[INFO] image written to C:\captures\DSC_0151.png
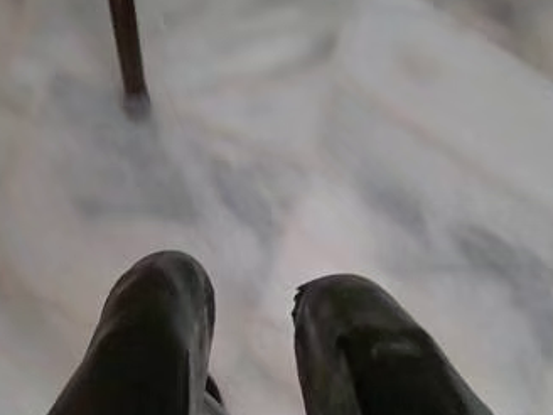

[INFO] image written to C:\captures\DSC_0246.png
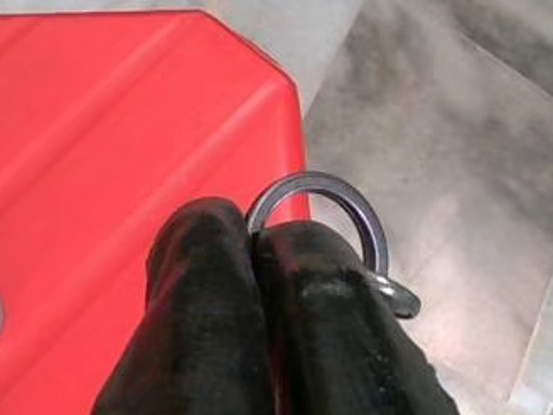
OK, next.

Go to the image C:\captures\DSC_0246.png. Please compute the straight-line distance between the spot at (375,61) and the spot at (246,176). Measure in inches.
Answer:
23.4 inches
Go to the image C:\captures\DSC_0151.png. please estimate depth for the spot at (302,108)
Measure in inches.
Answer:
27.4 inches
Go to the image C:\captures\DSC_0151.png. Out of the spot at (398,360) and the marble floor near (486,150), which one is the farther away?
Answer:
the marble floor near (486,150)
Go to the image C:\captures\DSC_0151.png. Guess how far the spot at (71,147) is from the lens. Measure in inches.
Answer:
26.0 inches
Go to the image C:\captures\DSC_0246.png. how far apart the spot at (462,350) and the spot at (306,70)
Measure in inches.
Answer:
14.2 inches
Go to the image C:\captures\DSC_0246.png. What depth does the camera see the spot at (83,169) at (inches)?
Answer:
10.2 inches
